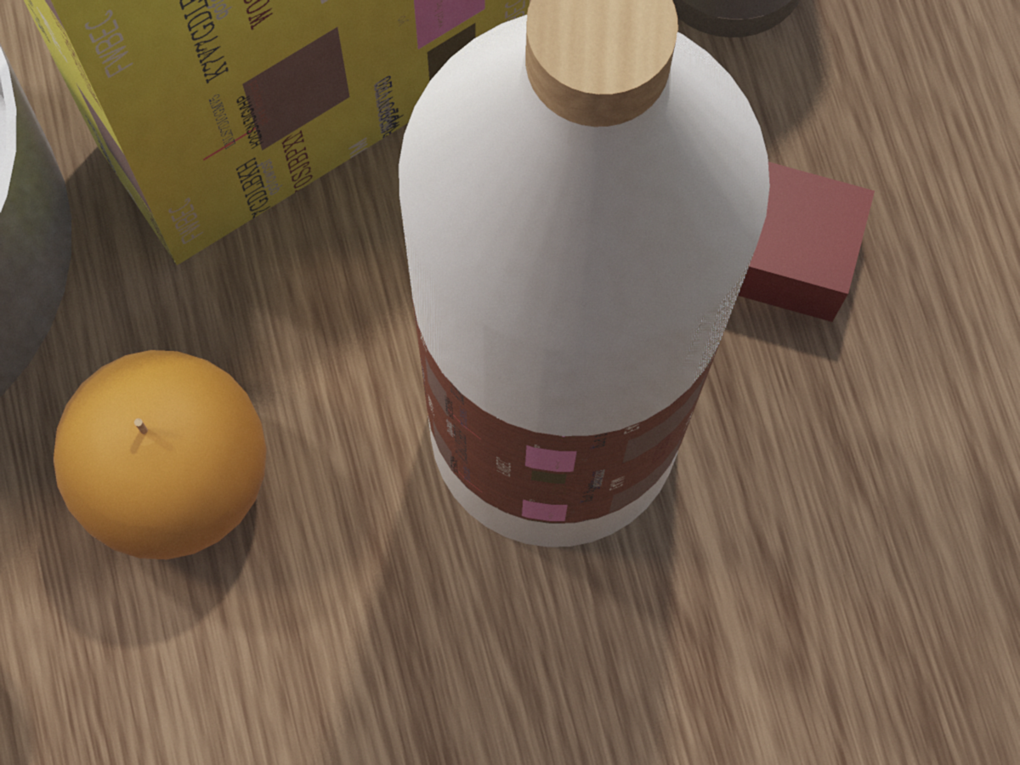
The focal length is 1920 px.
- Which one's further back, the bottle at (575, 258) or the surface at (63, 70)?
- The surface at (63, 70)
- How far is the surface at (724, 482) from where the picture was taken?
- 0.672 m
- How far does the camera sit from the surface at (124, 560)?
- 0.663 m
- I'm trying to figure out how much farther back the surface at (495, 553) is than the surface at (737, 178). Any idea?
- 0.229 m
- I want to know how far the surface at (311, 137) is from the camera.
- 0.667 m
- From the bottle at (575, 258), how far is the surface at (63, 70)?
- 0.266 m
- Say the depth of the surface at (184, 249).
- 0.684 m
